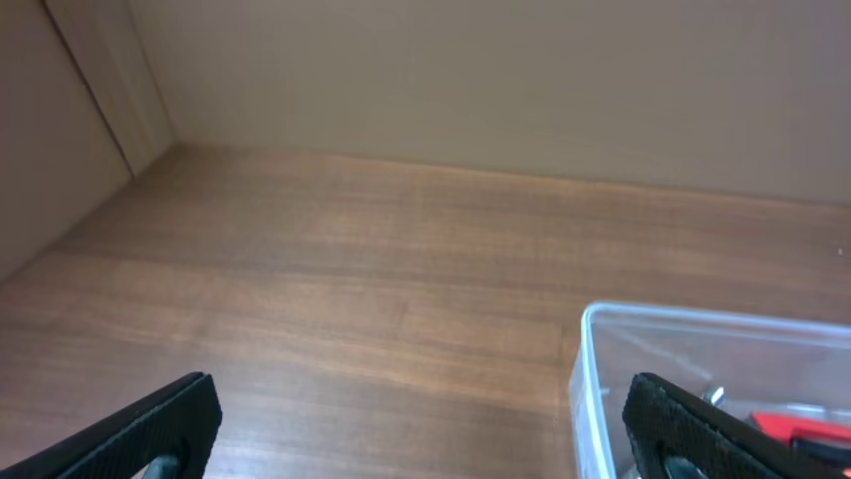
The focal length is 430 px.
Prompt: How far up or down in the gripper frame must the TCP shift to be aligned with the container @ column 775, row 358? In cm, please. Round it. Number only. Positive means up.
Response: -17

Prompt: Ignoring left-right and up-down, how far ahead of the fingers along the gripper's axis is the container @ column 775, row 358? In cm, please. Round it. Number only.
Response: 21

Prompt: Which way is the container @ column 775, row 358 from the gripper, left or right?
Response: right

